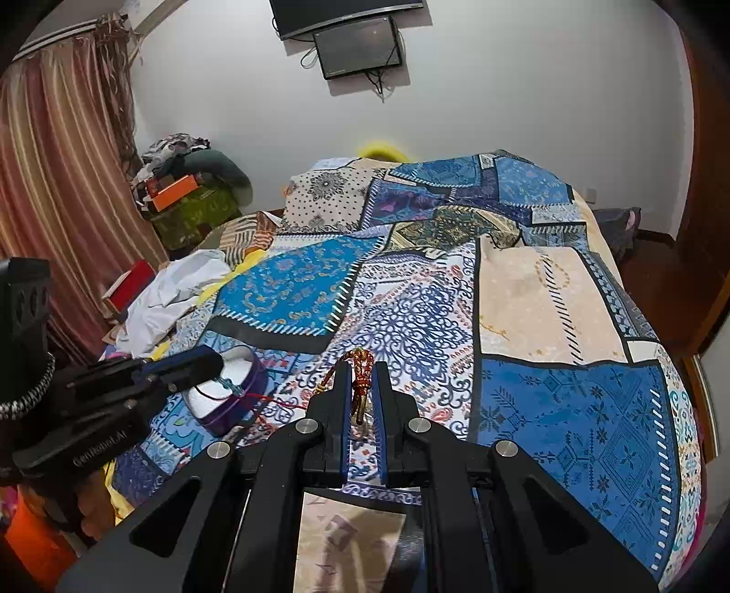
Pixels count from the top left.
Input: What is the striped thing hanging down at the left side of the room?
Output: It is a curtain.
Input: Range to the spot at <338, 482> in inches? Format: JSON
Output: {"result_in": 2.5}
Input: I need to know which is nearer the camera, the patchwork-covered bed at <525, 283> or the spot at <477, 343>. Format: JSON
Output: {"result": "spot at <477, 343>"}
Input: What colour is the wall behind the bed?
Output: White or pale grey.
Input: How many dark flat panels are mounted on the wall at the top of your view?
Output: Two panels.
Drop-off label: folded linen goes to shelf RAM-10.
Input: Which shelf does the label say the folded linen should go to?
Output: The folded linen should go to shelf RAM-10.
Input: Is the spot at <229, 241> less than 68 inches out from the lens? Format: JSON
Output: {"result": true}
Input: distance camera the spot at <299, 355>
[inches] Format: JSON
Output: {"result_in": 12.3}
